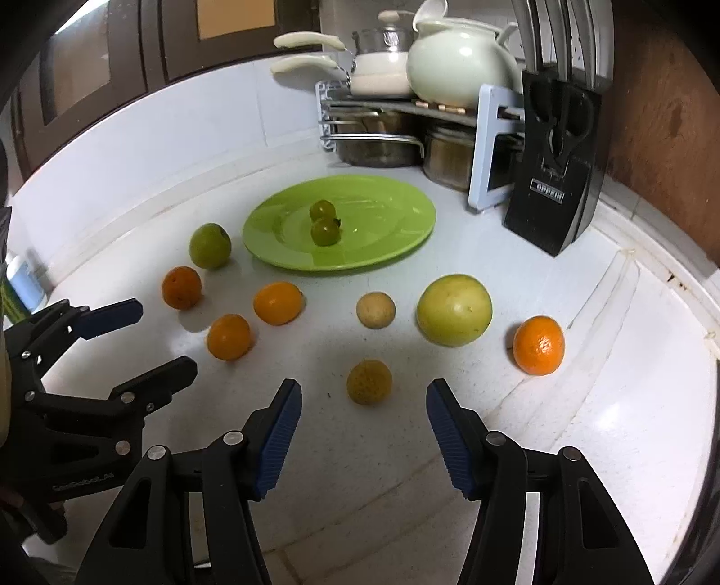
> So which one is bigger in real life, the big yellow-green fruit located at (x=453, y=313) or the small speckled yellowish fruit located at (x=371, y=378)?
the big yellow-green fruit
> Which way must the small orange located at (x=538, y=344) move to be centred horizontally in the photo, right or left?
left
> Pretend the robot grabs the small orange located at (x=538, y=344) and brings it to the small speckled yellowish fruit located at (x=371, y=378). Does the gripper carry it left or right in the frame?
left
